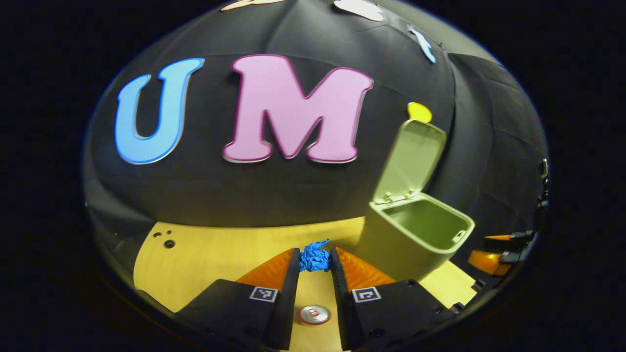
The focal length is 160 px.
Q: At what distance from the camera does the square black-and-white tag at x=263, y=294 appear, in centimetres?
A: 6 cm or so.
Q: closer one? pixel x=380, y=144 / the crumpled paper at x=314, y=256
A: Pretty sure it's the crumpled paper at x=314, y=256.
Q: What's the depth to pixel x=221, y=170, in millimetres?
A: The camera is 358 mm from pixel x=221, y=170.
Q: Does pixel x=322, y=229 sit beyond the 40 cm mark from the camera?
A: Yes.
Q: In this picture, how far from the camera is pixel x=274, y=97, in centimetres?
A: Depth: 31 cm.
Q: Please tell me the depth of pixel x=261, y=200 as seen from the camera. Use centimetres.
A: Pixel x=261, y=200 sits about 45 cm away.
